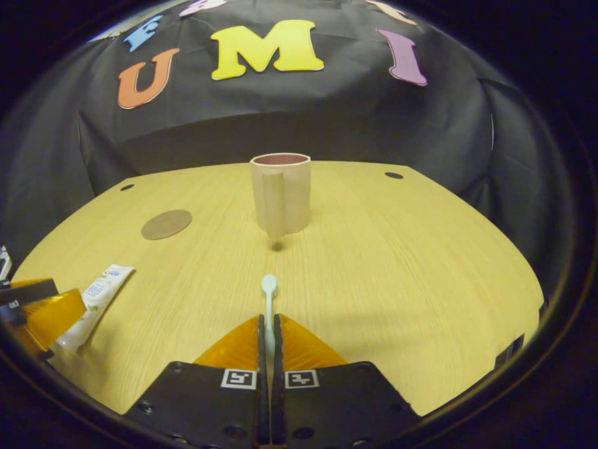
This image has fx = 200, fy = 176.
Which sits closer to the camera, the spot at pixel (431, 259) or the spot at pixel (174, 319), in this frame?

The spot at pixel (174, 319).

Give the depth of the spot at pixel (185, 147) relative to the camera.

Around 23.0 inches.

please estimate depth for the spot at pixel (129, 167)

Around 23.9 inches.

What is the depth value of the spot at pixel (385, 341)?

Around 5.1 inches.

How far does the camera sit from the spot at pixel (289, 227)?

Around 10.5 inches.

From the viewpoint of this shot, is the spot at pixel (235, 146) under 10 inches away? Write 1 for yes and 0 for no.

0

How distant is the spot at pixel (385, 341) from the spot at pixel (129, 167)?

Around 40.3 inches.

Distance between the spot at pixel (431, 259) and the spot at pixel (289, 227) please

Around 7.9 inches.

